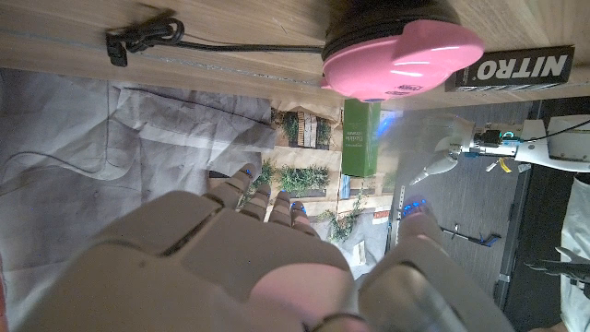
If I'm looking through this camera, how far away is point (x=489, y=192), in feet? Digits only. 5.5
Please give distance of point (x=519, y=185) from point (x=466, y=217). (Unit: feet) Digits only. 1.4
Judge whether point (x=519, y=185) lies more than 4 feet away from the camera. Yes.
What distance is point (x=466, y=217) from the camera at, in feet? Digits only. 6.0
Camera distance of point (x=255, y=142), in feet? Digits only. 2.3
